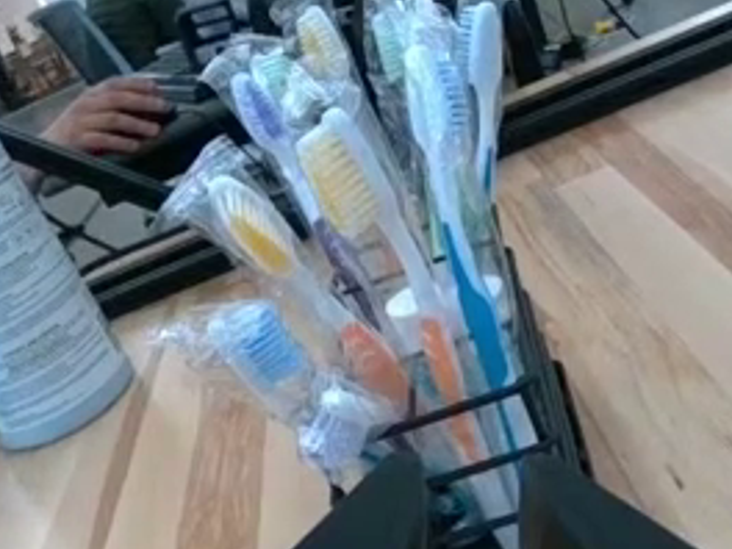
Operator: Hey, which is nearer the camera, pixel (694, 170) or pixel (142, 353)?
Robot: Pixel (694, 170)
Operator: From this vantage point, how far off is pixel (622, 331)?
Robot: 0.453 m
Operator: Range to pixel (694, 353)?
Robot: 0.412 m
